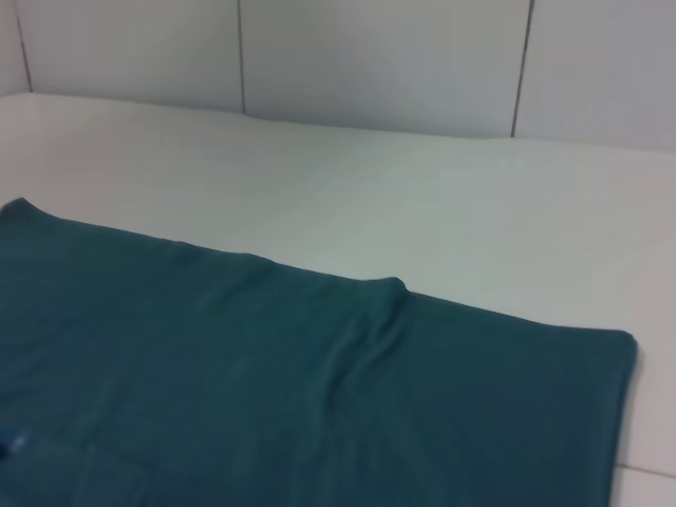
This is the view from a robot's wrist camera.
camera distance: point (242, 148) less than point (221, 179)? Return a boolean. False
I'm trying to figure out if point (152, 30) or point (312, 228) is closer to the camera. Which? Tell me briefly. Of the two, point (152, 30) and point (312, 228), the one nearest the camera is point (312, 228).
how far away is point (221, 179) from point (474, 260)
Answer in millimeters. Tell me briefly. In the real scene, point (474, 260) and point (221, 179) are separated by 309 mm, point to point.
